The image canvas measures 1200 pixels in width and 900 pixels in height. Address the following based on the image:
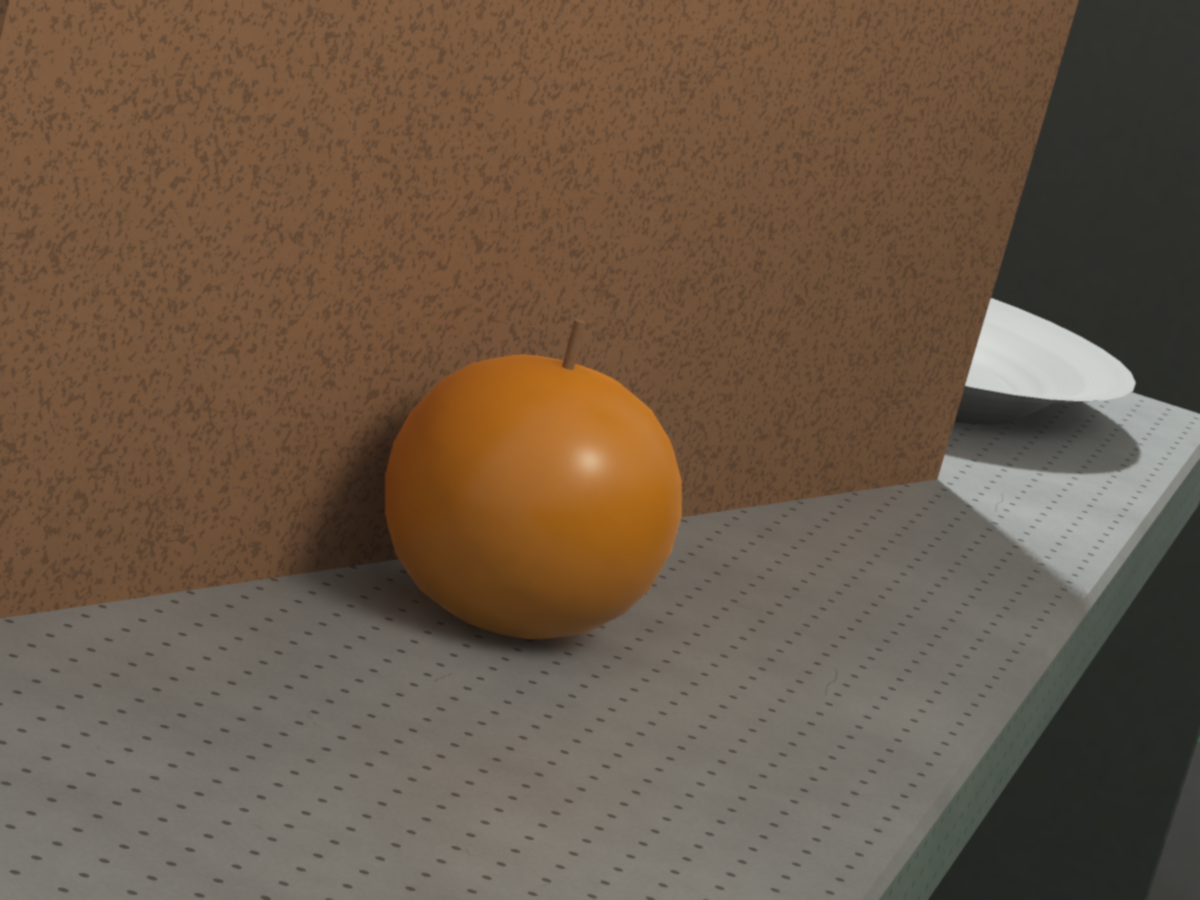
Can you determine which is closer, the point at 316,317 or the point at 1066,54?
the point at 316,317

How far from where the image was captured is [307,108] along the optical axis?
2.591 ft

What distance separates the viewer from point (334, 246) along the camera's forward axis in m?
0.813

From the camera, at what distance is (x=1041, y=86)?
1.038 meters

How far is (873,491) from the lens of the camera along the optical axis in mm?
1039

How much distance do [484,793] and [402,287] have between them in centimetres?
13.5

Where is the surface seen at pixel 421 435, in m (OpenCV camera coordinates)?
(-0.036, -0.003, 0.824)

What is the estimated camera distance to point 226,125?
0.771 metres

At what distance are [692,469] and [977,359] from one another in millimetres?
259

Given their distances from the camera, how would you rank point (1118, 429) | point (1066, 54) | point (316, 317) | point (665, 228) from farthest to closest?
point (1066, 54) > point (1118, 429) > point (665, 228) > point (316, 317)

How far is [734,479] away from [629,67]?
0.139 metres

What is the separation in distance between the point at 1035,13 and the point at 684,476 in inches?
6.24

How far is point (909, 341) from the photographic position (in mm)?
1029

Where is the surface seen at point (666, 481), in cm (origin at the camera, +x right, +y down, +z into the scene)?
(1.4, 0.6, 82.8)

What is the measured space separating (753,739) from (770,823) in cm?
4.8

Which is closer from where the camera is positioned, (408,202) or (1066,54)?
(408,202)

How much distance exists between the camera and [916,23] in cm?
97.3

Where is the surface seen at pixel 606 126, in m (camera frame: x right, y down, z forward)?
(0.001, -0.070, 0.879)

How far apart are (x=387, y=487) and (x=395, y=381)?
1.06 inches

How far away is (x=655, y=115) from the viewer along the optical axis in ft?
2.930

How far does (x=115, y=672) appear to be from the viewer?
756 mm

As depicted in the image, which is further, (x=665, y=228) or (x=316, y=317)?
(x=665, y=228)

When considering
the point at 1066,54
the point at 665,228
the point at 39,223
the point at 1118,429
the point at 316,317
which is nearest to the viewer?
the point at 39,223
